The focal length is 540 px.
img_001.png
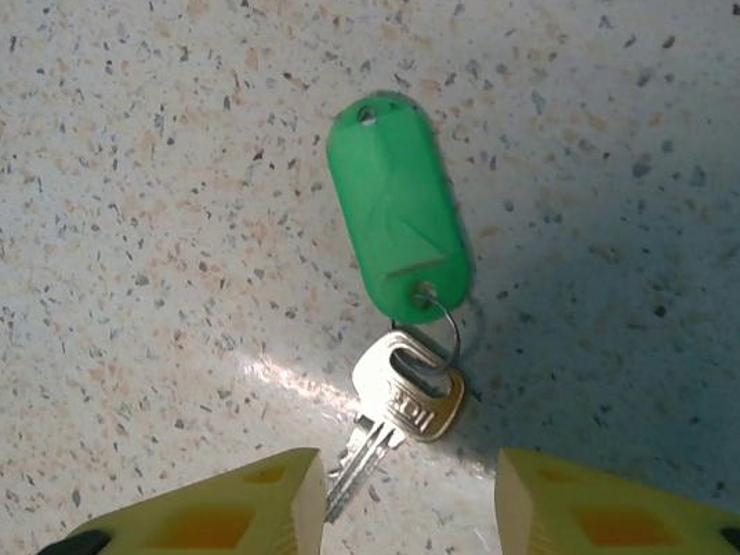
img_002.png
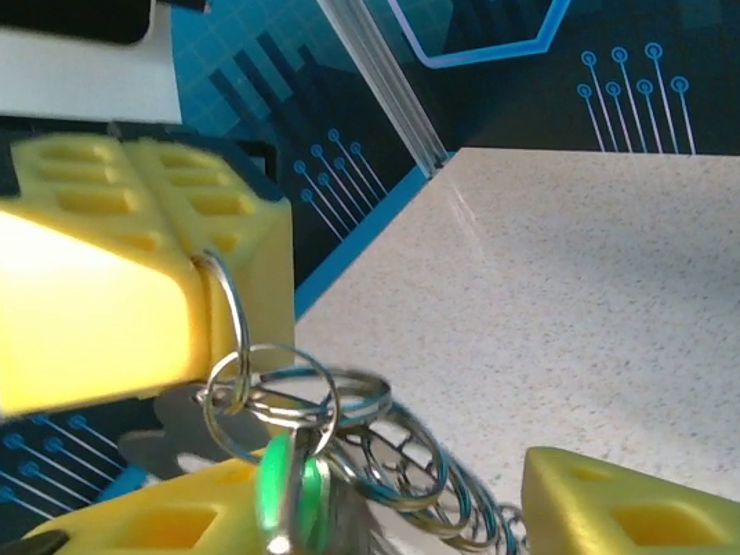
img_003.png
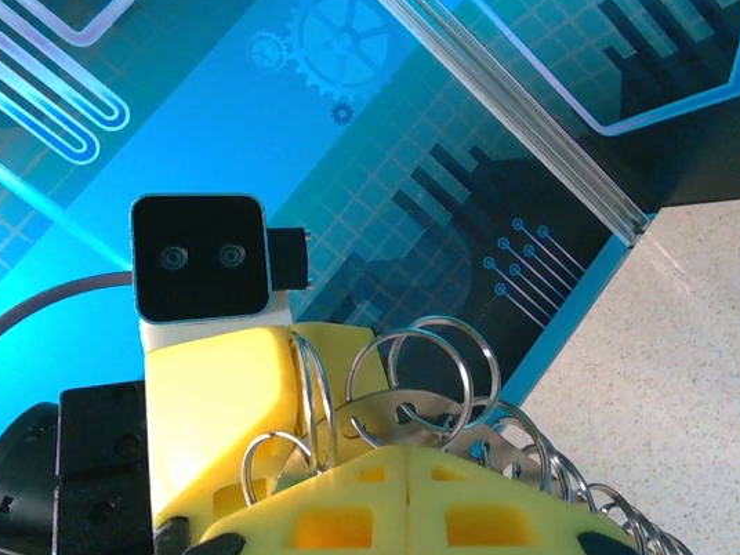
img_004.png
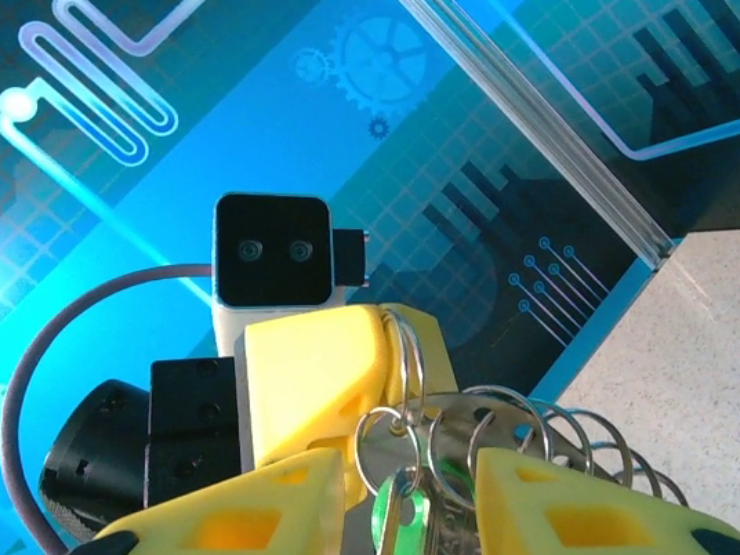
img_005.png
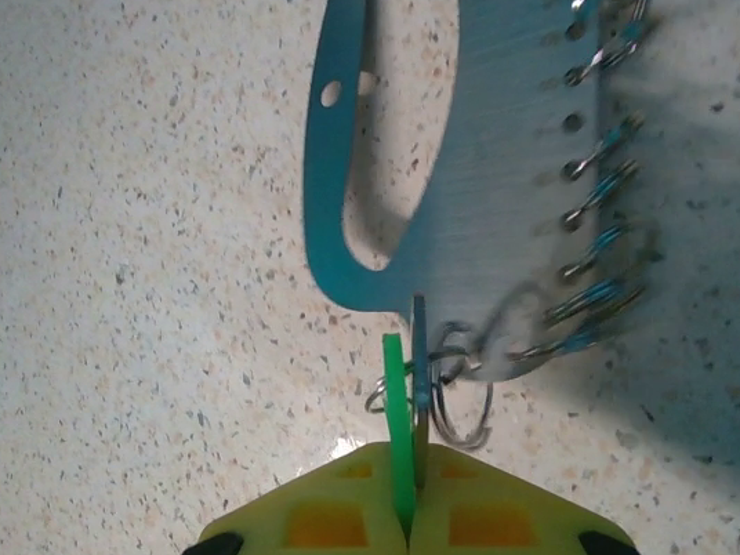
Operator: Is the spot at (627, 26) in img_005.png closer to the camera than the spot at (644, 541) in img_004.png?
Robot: no
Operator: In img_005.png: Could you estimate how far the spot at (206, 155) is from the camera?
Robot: roughly 19.4 centimetres
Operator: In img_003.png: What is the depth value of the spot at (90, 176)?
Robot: roughly 66.5 centimetres
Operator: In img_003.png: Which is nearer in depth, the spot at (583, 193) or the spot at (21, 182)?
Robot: the spot at (21, 182)
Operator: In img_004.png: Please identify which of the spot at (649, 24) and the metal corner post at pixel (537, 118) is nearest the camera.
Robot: the spot at (649, 24)
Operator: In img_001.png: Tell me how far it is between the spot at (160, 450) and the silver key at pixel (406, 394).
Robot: roughly 7.5 centimetres
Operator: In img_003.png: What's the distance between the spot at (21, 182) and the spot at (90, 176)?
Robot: roughly 7.3 centimetres
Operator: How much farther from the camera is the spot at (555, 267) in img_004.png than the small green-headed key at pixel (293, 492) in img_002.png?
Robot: 73.1 centimetres
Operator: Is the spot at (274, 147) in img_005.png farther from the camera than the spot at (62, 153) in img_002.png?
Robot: yes
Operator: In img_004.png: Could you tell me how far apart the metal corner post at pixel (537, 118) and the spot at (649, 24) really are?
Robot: roughly 24.1 centimetres
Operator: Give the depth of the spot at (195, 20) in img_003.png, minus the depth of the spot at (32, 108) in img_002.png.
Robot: 55.5 centimetres
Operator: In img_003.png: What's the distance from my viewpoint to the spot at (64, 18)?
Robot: roughly 64.9 centimetres
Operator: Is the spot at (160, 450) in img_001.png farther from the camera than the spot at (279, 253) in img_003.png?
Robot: no
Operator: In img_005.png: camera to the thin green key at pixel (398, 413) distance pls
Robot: roughly 7.2 centimetres
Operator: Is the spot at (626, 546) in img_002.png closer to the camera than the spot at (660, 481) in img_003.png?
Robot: yes
